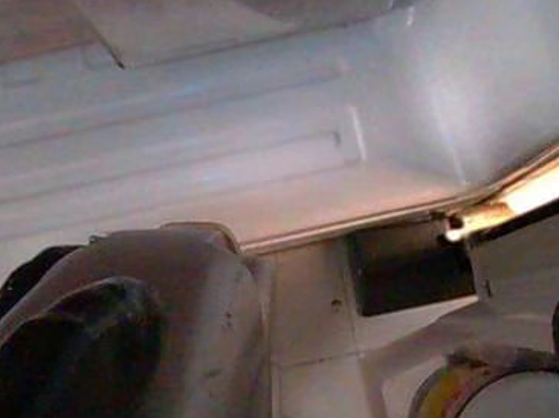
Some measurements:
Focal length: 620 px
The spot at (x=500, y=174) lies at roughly 13 in from the camera.
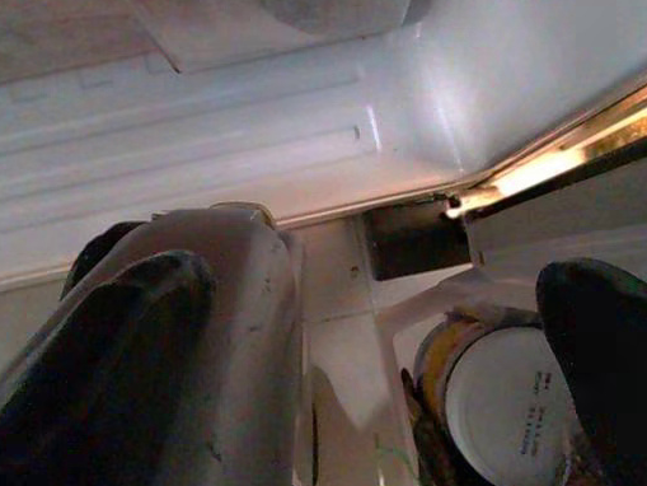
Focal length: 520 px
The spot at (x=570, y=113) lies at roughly 10 in from the camera.
